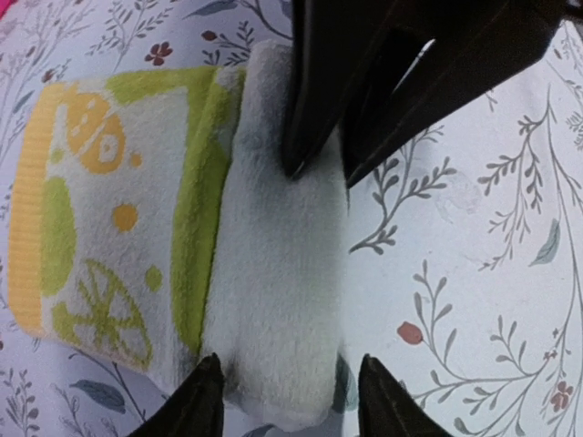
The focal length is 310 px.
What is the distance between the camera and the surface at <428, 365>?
10.3 centimeters
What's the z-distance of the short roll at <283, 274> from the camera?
9.1 centimeters
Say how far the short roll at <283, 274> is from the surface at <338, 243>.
1.9 centimeters
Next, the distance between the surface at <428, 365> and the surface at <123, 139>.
15.2 centimeters
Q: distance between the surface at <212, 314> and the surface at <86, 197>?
7.2 centimeters
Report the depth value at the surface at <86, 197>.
11.0 centimeters
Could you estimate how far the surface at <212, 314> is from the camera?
9.9 centimeters
